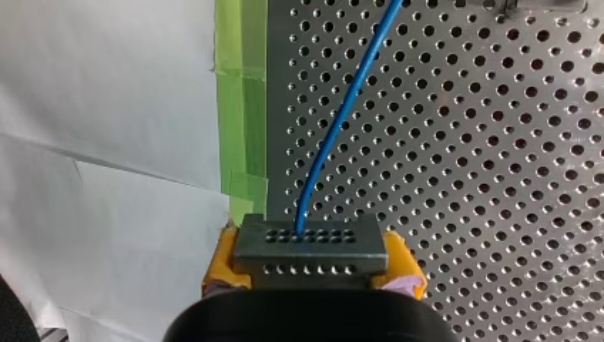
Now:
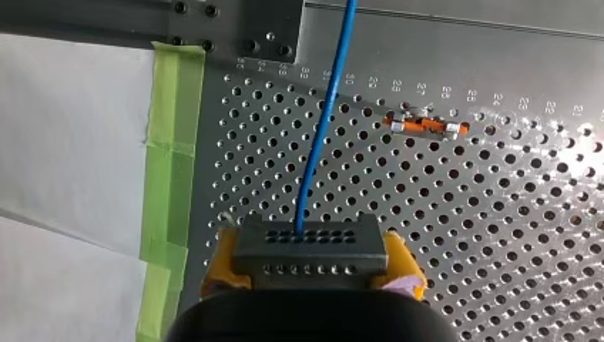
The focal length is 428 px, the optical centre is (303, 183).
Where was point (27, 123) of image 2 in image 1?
[94, 65]
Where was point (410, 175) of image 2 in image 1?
[514, 74]
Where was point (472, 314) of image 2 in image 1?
[587, 225]
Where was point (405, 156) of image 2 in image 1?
[507, 51]
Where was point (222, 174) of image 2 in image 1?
[297, 96]
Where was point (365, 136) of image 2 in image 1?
[457, 33]
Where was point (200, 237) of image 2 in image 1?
[279, 166]
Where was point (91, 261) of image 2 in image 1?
[174, 199]
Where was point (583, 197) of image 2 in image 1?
out of view
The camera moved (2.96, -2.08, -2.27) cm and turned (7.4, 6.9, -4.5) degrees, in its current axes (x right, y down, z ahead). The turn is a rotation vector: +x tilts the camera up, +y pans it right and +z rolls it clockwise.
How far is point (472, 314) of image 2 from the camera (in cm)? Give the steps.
Same point in image 1: (587, 225)
Lens distortion: small
With the camera's turn undone = (587, 225) rotated by (-7.4, -6.9, 4.5) degrees = (518, 296)
Disparity in x = 518 - 472 = 46 px
Pixels from centre = 518 - 303 = 215 px
Depth = (focal length × move right - pixels from centre × move ahead) / disparity = (428 × 2.96 - 215 × (-2.27)) / 46 = (1266.88 - (-488.05)) / 46 = 1754.93 / 46 = 38.2 cm
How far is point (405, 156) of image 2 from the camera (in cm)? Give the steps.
Same point in image 1: (507, 51)
Lens distortion: small
With the camera's turn undone = (507, 51) rotated by (-7.4, -6.9, 4.5) degrees = (449, 127)
Disparity in x = 449 - 405 = 44 px
Pixels from centre = 449 - 303 = 146 px
Depth = (focal length × move right - pixels from centre × move ahead) / disparity = (428 × 2.96 - 146 × (-2.27)) / 44 = (1266.88 - (-331.42)) / 44 = 1598.3 / 44 = 36.3 cm
